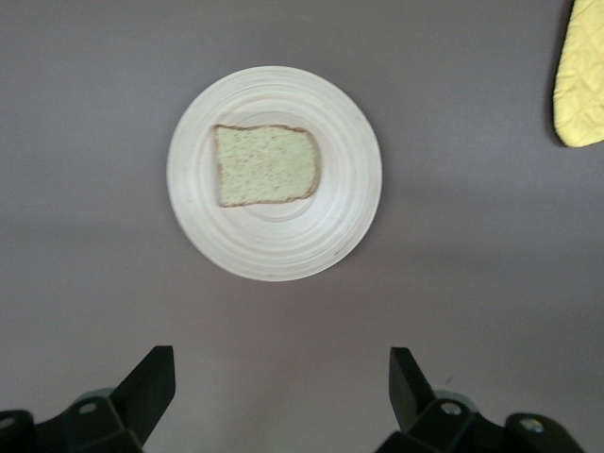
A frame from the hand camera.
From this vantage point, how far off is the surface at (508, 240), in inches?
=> 22.4 inches
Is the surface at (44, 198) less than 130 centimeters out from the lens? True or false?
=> true
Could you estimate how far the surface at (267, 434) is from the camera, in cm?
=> 64.7 centimeters
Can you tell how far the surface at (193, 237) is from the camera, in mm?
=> 551 millimeters
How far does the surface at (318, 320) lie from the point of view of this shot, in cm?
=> 60.3 centimeters
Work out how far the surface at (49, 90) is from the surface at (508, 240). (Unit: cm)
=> 72.8 centimeters
